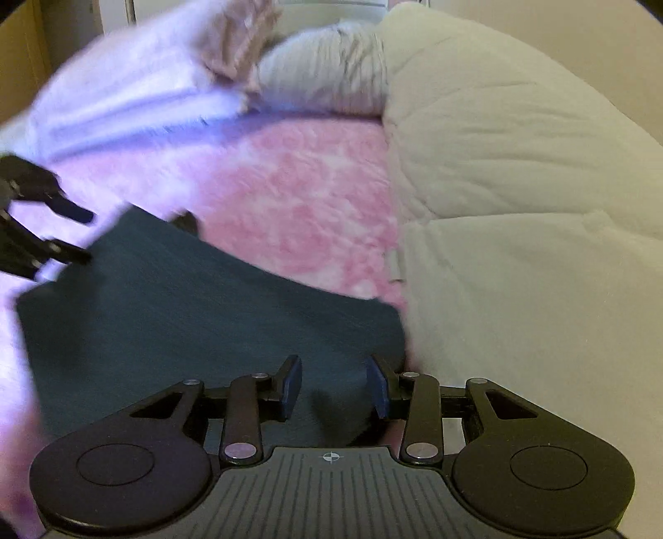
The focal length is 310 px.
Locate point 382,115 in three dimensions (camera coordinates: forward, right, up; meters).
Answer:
(0.565, 0.124, 0.351)

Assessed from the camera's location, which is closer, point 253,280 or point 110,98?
point 253,280

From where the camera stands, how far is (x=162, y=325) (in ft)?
0.665

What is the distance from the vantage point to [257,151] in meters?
0.523

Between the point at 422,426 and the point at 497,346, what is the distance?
0.442ft

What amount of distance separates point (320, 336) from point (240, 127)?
563 millimetres

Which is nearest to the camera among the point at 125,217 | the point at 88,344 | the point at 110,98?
the point at 88,344

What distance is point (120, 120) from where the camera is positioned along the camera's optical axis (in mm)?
555

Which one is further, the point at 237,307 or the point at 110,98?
the point at 110,98

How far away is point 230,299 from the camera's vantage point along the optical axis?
0.713 ft

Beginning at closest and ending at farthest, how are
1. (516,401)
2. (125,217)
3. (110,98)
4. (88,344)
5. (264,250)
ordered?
(516,401)
(88,344)
(125,217)
(264,250)
(110,98)

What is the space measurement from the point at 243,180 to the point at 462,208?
36.3cm

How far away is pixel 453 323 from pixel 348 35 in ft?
2.485

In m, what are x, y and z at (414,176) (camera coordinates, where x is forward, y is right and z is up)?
(0.330, 0.106, 0.124)

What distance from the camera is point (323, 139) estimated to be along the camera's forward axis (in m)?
0.533

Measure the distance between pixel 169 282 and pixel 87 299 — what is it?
8.6 cm

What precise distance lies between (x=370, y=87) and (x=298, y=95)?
0.147m

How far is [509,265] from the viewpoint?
17.4cm

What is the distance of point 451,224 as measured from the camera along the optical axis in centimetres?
24.3

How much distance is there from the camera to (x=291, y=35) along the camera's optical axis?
0.644 meters

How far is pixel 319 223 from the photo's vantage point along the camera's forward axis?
0.402m

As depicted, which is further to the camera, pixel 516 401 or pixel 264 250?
pixel 264 250

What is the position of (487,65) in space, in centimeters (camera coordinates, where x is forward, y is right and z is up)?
(22.9, 17.4, 23.1)
